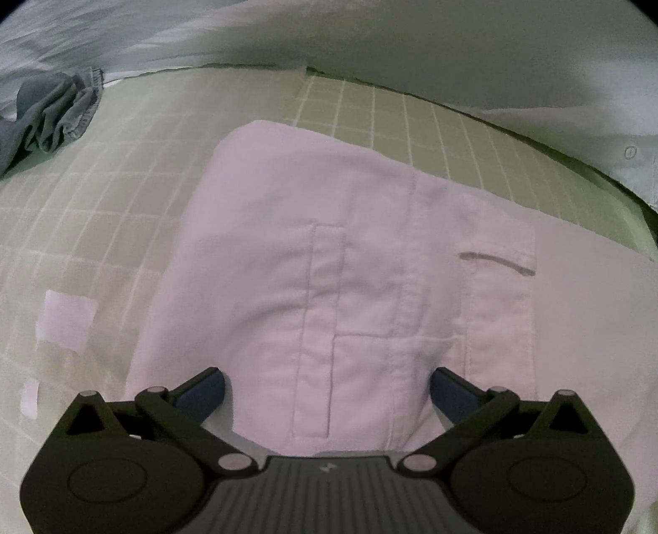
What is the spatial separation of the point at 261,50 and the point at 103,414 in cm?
39.8

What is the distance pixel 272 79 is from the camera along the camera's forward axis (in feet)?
1.049

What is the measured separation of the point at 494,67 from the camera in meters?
0.278

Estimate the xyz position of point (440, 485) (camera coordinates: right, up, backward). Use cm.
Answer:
(2.3, -4.2, -4.8)

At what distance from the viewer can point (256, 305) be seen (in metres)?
0.131

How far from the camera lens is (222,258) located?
0.136 metres

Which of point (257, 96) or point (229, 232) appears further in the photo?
point (257, 96)

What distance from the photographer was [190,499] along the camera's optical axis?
0.135 ft

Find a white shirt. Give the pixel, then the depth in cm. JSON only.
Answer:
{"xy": [327, 253], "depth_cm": 13.8}

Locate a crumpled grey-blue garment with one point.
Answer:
(50, 114)

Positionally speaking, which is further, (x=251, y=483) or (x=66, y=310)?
(x=66, y=310)

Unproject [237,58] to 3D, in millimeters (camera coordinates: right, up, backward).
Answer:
(-113, 271, -323)

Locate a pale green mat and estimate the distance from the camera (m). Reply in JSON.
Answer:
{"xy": [97, 210], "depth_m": 0.203}

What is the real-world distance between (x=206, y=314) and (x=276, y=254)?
0.041m

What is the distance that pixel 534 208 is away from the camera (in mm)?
272

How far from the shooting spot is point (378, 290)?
0.136 meters

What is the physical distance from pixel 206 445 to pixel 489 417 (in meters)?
0.076

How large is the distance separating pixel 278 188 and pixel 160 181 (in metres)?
0.137

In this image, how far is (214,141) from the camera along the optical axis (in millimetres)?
252

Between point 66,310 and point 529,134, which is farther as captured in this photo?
point 529,134
